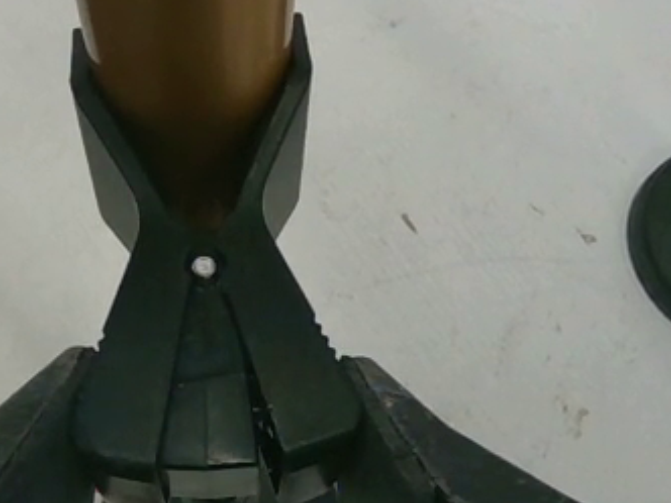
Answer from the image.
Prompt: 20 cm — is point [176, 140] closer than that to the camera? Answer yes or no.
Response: yes

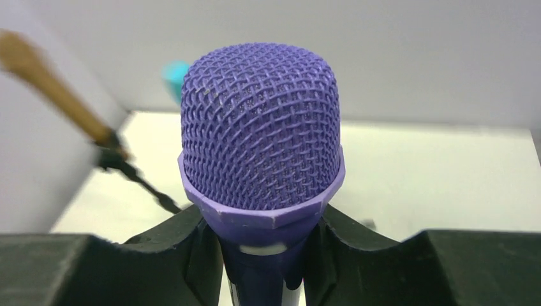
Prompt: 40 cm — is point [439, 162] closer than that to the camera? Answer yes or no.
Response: no

